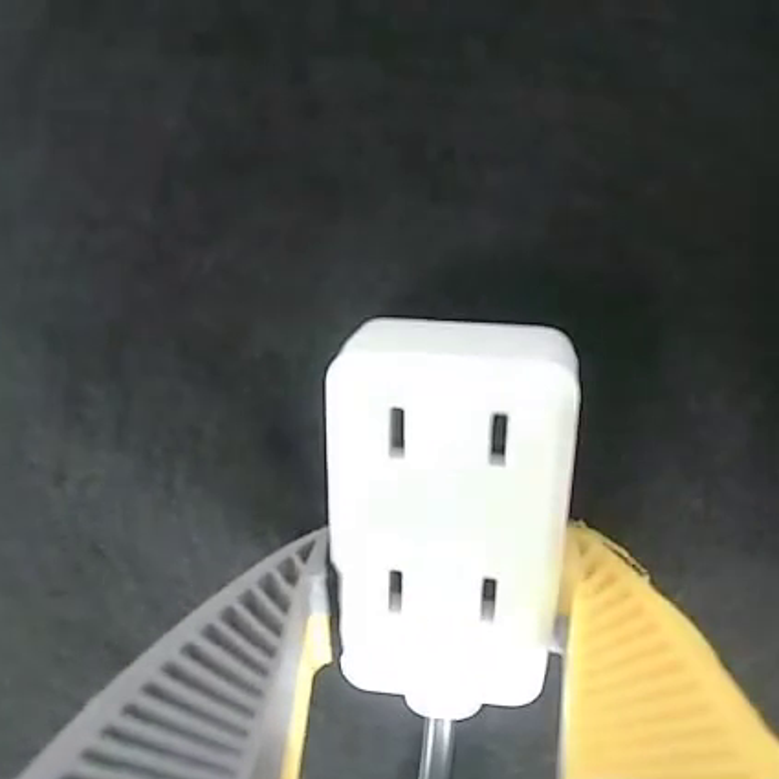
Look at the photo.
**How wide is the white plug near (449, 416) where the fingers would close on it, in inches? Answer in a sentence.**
The physical width of the white plug near (449, 416) comes out to 1.2 inches.

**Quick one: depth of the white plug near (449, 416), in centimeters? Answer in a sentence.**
Seen from the camera, the white plug near (449, 416) lies at a depth of 10.1 centimeters.

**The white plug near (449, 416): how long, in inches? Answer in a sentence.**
The maximum extent of the white plug near (449, 416) is roughly 2.2 inches.

